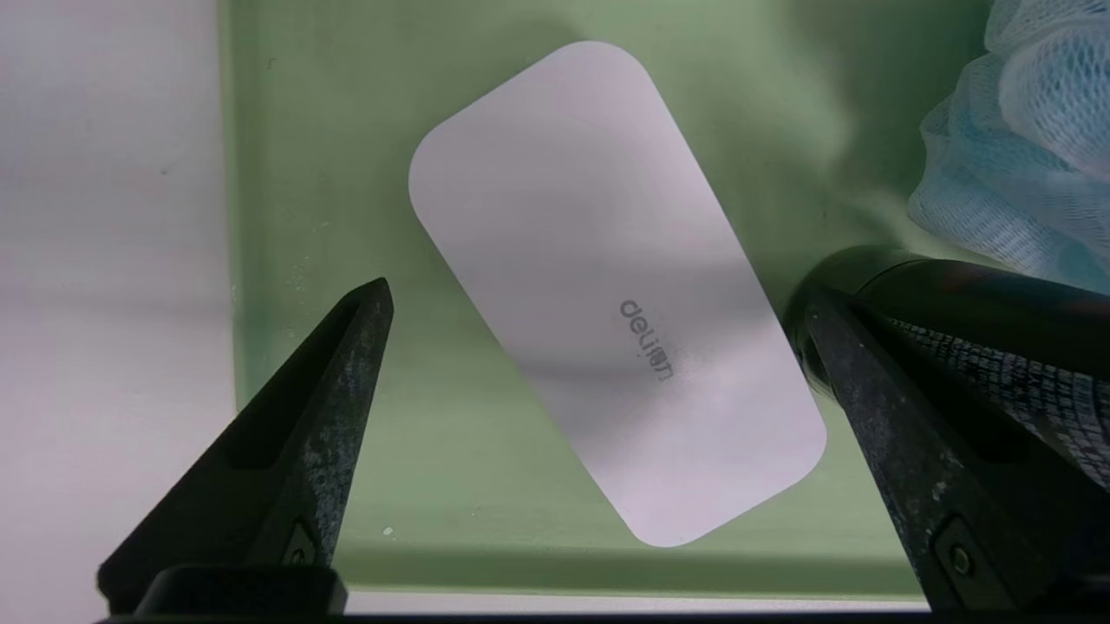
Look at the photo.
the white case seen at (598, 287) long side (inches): 5.0
